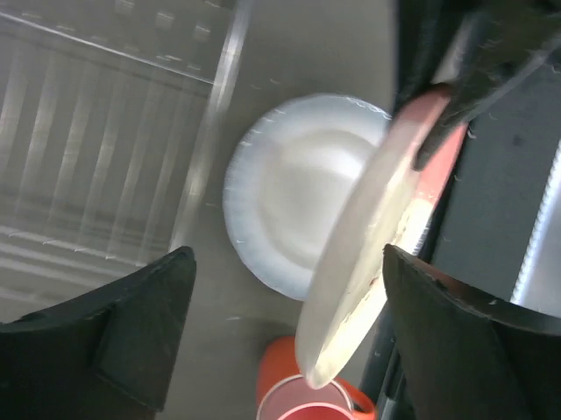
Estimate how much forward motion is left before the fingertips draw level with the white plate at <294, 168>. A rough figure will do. 19 cm.
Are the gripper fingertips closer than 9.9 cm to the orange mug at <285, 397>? No.
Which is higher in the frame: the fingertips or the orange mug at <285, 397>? The fingertips.
